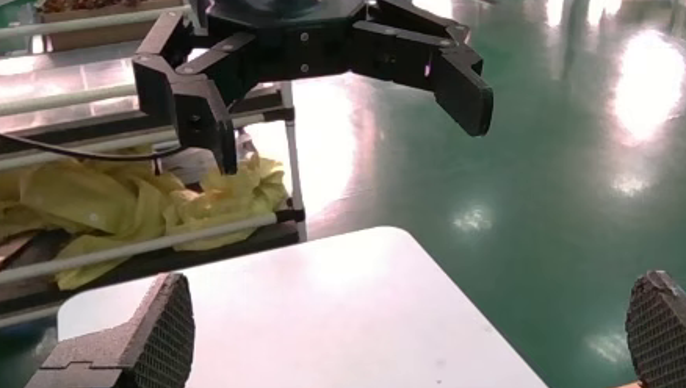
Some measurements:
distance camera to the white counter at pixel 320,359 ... 2.7 feet
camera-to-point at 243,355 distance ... 2.7 feet
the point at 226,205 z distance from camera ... 5.3 feet
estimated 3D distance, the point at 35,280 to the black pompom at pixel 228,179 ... black pompom not visible
